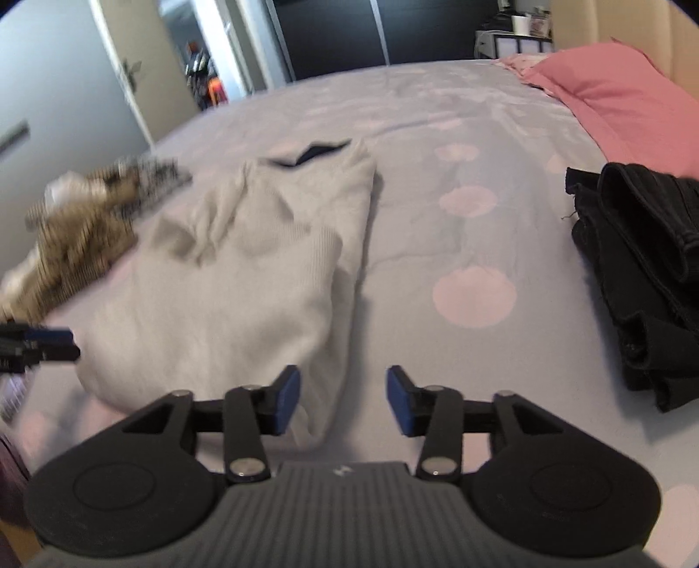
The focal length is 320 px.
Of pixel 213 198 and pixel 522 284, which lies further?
pixel 213 198

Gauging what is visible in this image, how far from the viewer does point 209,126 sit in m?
1.12

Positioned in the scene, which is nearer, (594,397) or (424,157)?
(594,397)

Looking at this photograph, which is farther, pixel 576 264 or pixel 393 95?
pixel 393 95

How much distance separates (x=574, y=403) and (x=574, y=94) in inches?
31.73

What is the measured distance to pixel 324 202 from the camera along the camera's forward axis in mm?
400

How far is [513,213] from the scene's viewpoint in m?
0.33

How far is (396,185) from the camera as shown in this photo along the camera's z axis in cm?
42.5

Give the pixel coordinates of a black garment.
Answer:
(647, 280)

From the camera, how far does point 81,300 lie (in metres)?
0.43

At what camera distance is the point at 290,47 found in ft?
6.59

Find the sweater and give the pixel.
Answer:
(245, 284)

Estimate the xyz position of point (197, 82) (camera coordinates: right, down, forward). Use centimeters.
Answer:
(-194.8, -280.6, 337.2)

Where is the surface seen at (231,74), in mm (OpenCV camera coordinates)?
(-1332, -2601, 3075)

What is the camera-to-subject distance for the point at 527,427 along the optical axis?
0.07 m

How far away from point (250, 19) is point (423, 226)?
8.542ft

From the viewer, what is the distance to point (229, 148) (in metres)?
0.77

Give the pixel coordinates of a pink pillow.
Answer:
(612, 96)

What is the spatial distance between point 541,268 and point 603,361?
11.0 cm

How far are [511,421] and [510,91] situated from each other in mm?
953

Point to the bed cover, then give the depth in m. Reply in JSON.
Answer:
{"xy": [437, 131], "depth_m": 0.539}
